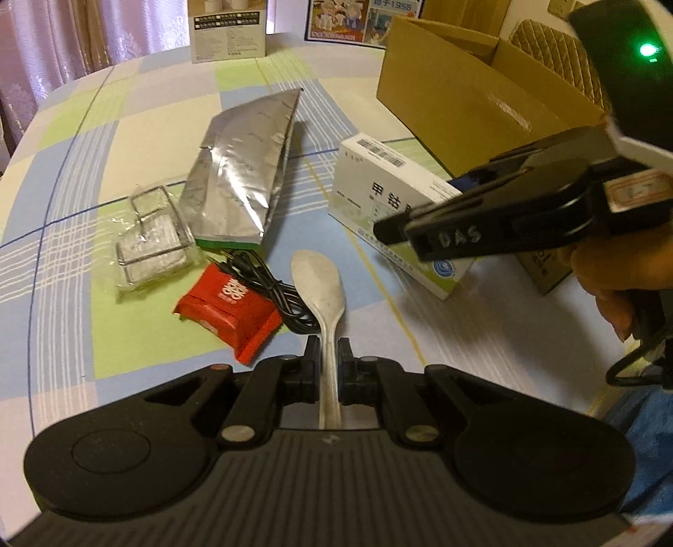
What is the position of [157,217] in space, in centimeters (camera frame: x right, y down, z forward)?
(-13.0, -3.8, 20.8)

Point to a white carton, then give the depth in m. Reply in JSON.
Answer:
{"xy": [227, 30], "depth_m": 0.380}

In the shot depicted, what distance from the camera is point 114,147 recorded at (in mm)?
284

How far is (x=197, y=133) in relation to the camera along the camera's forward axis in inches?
12.03

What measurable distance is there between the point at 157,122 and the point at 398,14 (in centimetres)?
49.0

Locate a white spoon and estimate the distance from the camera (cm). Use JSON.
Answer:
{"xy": [318, 279], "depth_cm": 19.5}

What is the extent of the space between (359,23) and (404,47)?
0.956ft

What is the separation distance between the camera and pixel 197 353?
7.15 inches

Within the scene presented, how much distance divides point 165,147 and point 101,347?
0.220 metres

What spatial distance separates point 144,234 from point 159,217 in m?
0.019

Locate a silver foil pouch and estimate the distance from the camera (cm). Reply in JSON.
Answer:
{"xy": [239, 177], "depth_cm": 22.3}

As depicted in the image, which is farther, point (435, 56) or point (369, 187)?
point (435, 56)

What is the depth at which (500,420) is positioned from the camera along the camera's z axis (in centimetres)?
5.9

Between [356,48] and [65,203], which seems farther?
[356,48]

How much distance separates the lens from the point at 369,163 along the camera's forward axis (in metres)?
0.200

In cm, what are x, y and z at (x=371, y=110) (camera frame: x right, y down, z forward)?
(5.3, -20.4, 36.9)

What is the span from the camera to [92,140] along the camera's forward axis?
0.948ft

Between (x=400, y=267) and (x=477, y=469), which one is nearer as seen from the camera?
(x=477, y=469)

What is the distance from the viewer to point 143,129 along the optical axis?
0.305 m

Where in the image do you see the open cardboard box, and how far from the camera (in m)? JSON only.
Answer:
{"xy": [462, 97], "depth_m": 0.250}

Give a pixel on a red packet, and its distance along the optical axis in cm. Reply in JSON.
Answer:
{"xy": [227, 303], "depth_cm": 18.3}

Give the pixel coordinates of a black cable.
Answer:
(269, 290)

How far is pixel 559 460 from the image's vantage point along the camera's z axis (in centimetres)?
4.1
